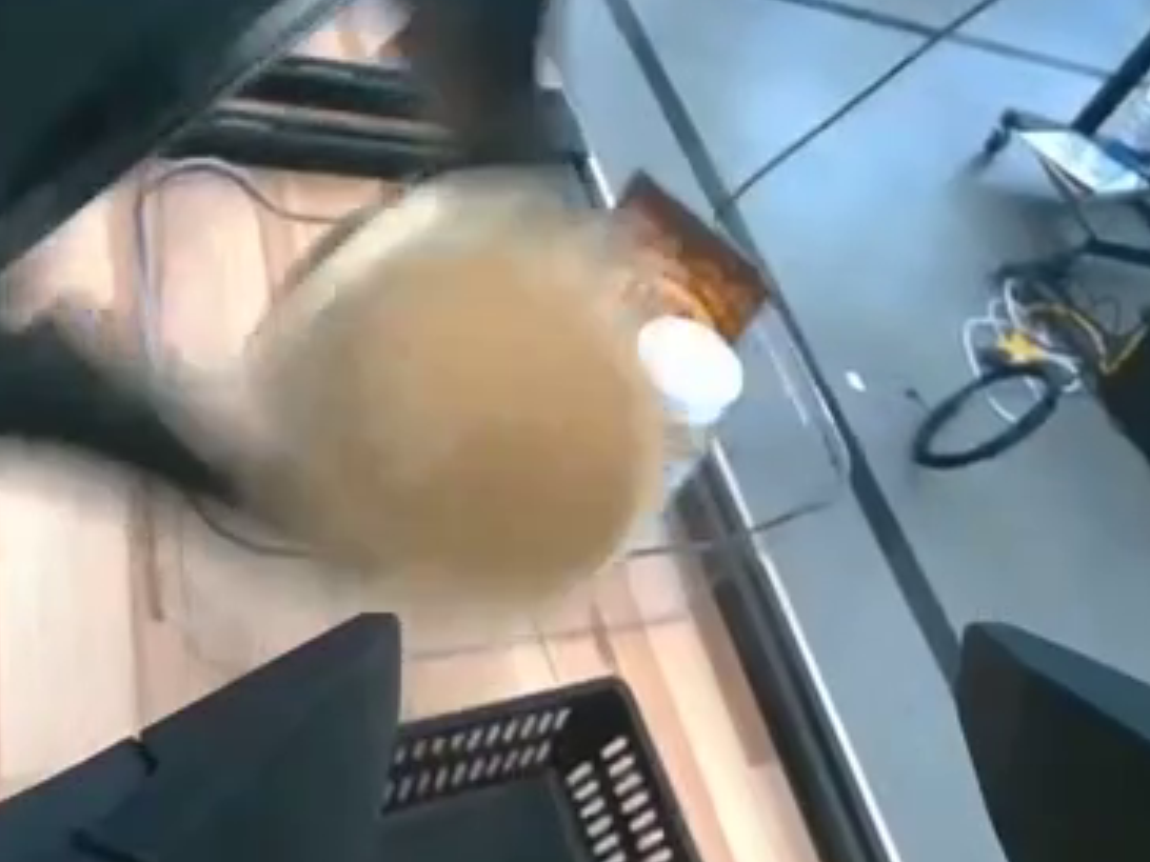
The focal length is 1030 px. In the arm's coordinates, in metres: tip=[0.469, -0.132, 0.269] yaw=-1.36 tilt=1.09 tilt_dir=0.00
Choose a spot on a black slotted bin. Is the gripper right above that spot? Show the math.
Black slotted bin: at (554, 825)
Where the gripper would land: below the image
Gap right in the image ≈ 0.079 m
Gap up in the image ≈ 0.089 m
Image right, in the arm's axes = (cos(yaw), sin(yaw)) = (cos(-1.36), sin(-1.36)) = (0.209, -0.978)
Image up, in the arm's axes = (-sin(yaw), cos(yaw)) = (0.978, 0.209)
Move = gap right · image right + gap up · image up = 0.079 · (0.209, -0.978) + 0.089 · (0.978, 0.209) = (0.104, -0.059) m
New position = tip + move = (0.469, -0.132) + (0.104, -0.059) = (0.573, -0.191) m
Length of the move = √(0.104² + (-0.059)²) = 0.120 m
Lined up (within 0.02 m)? 0.120 ≥ 0.02, so no
